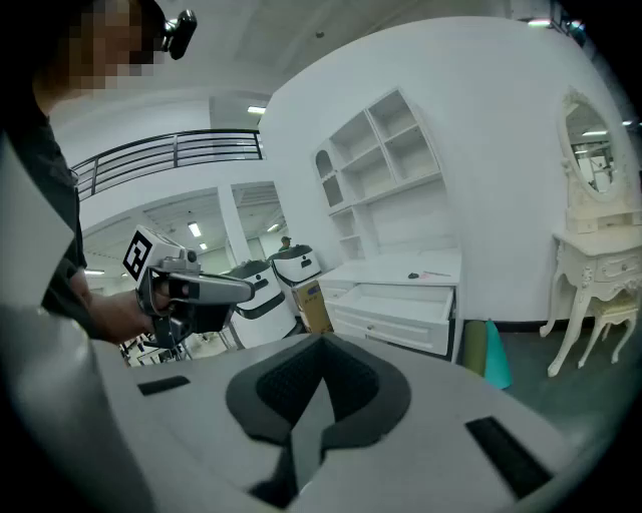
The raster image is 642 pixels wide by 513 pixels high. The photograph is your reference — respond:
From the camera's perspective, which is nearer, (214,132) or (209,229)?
(214,132)

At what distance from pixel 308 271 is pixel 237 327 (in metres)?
1.032

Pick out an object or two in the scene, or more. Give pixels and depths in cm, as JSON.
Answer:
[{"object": "drawer", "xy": [401, 301], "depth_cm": 76.2}]

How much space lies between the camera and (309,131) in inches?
60.98

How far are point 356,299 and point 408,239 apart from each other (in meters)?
0.696

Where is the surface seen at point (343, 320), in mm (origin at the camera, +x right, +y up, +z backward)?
(108, -328, -753)

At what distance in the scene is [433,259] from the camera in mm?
839

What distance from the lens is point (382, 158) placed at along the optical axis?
1091 mm

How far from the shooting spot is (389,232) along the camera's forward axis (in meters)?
1.292

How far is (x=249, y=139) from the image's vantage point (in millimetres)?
2487

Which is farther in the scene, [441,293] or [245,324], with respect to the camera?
[245,324]

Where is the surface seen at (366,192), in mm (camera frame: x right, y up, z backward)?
(410, 609, -1326)

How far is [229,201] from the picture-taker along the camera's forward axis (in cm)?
208.7

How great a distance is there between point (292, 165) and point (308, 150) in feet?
1.413

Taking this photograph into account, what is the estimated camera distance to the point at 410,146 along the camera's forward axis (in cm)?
89.1

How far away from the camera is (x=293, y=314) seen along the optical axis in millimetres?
1713

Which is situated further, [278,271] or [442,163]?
[278,271]

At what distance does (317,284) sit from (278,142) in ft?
7.683
